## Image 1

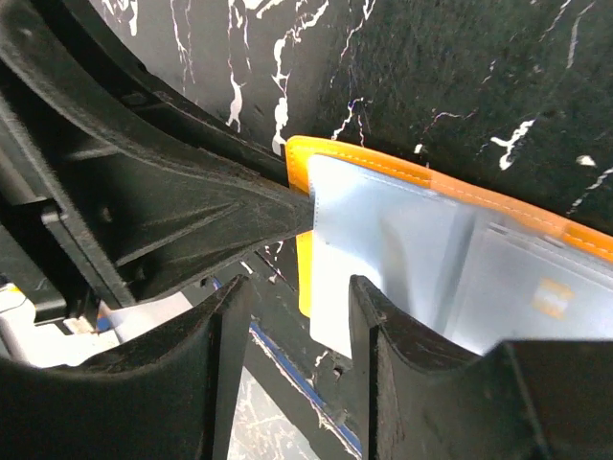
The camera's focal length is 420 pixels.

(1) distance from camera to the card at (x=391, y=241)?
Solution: It's 5.9 inches away.
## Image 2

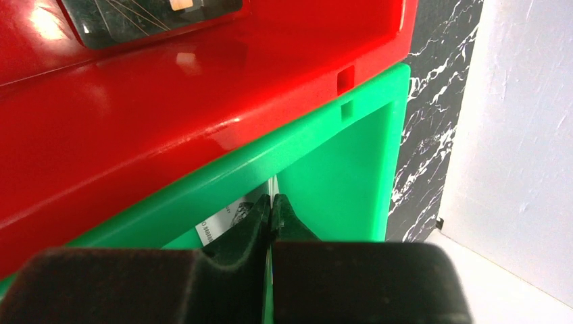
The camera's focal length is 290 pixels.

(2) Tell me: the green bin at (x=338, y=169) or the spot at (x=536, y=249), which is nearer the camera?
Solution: Should be the green bin at (x=338, y=169).
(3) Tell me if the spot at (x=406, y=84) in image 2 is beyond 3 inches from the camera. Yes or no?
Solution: Yes.
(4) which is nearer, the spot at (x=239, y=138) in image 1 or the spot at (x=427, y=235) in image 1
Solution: The closer one is the spot at (x=427, y=235) in image 1.
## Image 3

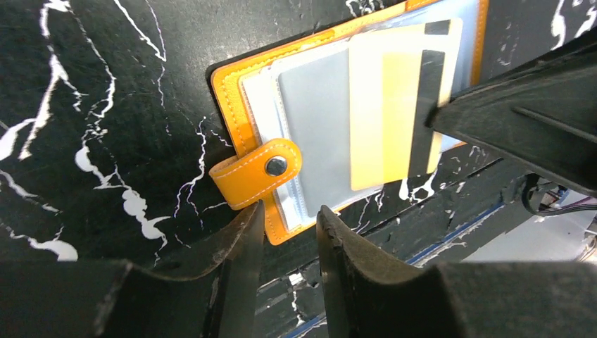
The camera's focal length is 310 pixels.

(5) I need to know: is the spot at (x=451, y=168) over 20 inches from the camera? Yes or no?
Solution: No.
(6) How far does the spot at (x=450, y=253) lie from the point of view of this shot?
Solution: The camera is 12.2 inches from the spot at (x=450, y=253).
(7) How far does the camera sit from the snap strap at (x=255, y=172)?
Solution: Looks like 5.1 inches.
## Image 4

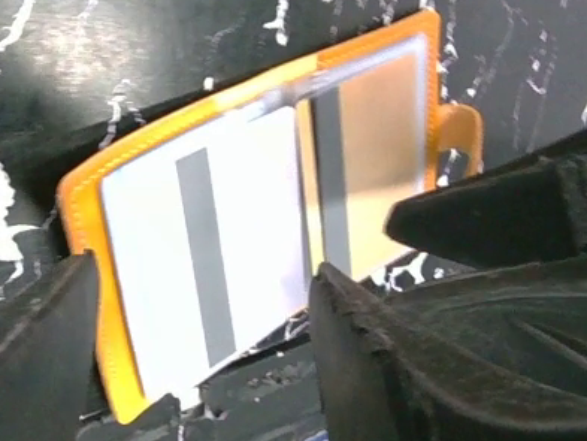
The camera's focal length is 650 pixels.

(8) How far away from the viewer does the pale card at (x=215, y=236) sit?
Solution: Roughly 8.3 inches.
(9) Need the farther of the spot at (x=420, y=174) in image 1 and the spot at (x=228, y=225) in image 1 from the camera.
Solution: That would be the spot at (x=228, y=225) in image 1.
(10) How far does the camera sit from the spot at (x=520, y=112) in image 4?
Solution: Its depth is about 12.4 inches.
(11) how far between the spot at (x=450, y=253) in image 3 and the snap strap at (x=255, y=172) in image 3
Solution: Best guess: 10.5 inches.
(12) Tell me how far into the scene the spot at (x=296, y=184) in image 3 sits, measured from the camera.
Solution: Roughly 6.2 inches from the viewpoint.
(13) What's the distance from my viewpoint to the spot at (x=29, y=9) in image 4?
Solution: The depth is 6.0 inches.
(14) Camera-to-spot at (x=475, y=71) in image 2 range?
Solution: Its depth is about 14.3 inches.
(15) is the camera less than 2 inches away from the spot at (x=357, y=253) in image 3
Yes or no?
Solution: No.
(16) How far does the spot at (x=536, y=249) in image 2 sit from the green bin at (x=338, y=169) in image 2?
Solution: It comes to 19.9 inches.
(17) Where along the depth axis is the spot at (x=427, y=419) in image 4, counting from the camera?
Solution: Looks like 2.9 inches.
